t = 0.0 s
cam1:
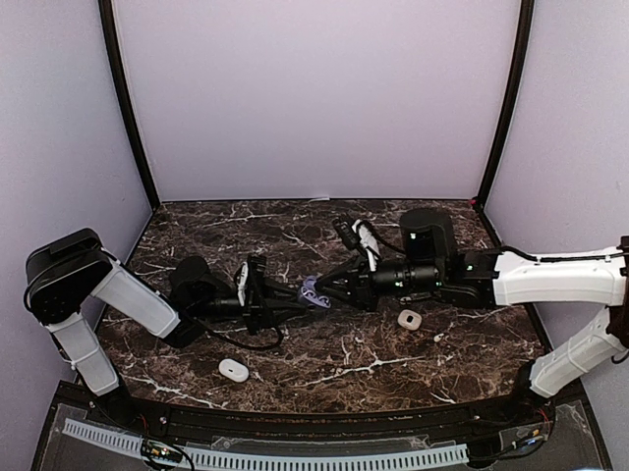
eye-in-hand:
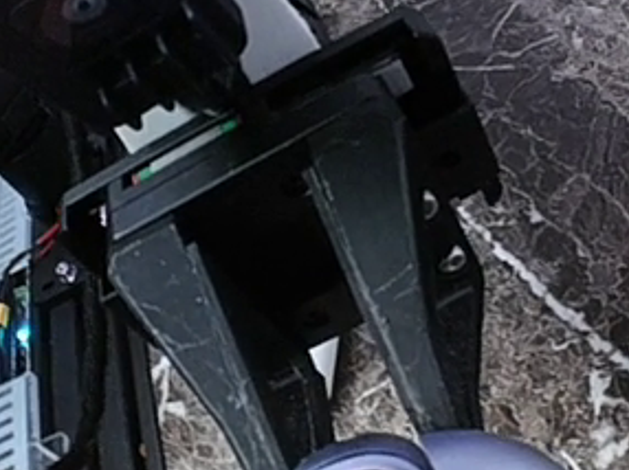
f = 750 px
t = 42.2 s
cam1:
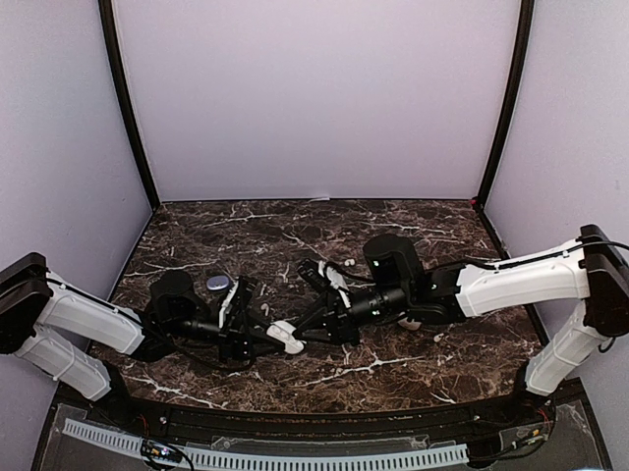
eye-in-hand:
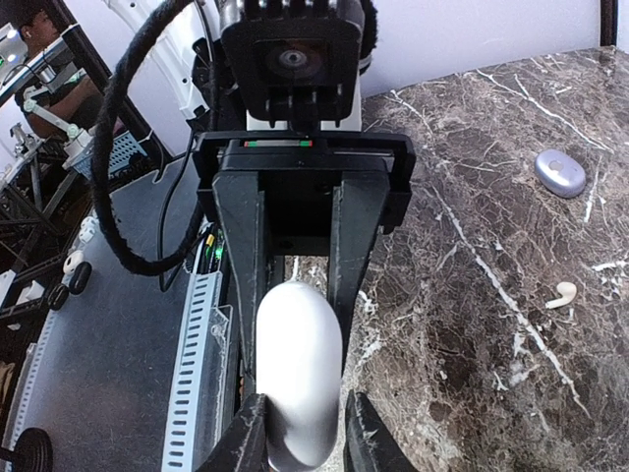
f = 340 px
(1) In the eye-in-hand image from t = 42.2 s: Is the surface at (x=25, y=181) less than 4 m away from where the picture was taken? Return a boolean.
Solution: true
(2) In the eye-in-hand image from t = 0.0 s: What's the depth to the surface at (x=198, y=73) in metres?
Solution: roughly 0.130 m
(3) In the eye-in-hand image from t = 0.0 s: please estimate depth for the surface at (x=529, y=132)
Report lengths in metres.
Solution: roughly 0.386 m
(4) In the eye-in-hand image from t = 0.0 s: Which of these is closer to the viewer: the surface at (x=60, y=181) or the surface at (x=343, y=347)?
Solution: the surface at (x=343, y=347)
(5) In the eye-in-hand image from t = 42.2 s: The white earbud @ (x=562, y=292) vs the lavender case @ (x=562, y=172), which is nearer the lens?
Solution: the white earbud
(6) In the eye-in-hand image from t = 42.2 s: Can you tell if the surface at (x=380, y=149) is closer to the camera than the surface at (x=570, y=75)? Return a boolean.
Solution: true
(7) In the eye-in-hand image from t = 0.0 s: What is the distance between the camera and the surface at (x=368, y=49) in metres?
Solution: roughly 0.166 m
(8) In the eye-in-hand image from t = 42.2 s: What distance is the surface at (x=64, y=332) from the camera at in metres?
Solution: roughly 0.444 m
